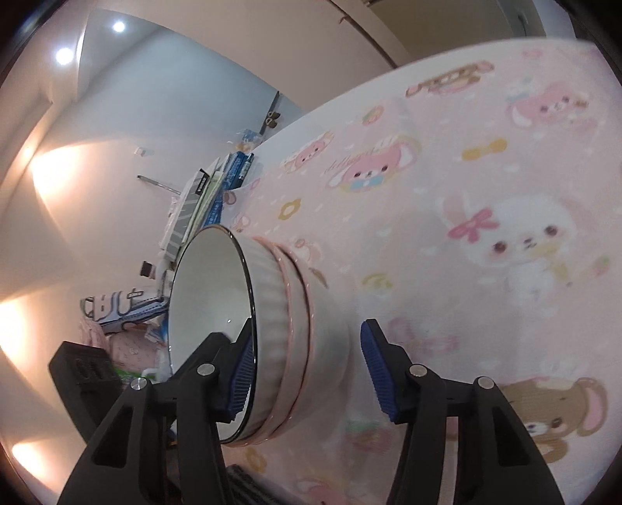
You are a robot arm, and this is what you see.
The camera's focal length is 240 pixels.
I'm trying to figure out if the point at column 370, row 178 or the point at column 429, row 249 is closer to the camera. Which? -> The point at column 429, row 249
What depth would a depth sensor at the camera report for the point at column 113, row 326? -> Approximately 34.8cm
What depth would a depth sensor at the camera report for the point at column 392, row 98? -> Approximately 18.9cm
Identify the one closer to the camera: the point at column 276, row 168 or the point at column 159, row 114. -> The point at column 276, row 168
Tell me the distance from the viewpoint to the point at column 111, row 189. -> Approximately 150.9cm
